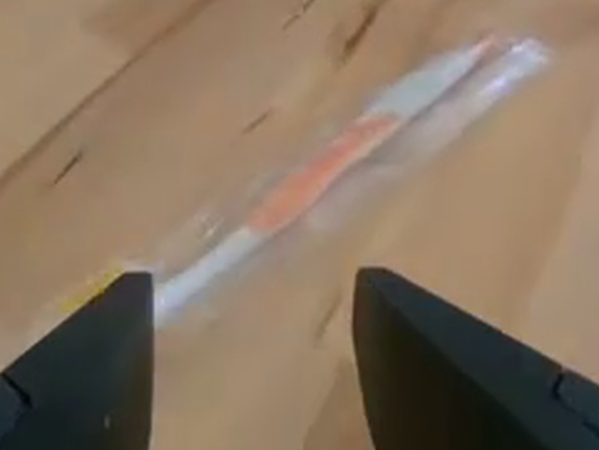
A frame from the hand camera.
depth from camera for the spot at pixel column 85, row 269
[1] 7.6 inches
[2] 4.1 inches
[1] 7.6 inches

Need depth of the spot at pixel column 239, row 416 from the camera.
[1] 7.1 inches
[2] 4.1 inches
[1] 7.1 inches

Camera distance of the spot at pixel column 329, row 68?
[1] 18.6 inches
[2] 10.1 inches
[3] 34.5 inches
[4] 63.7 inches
[2] 10.1 inches

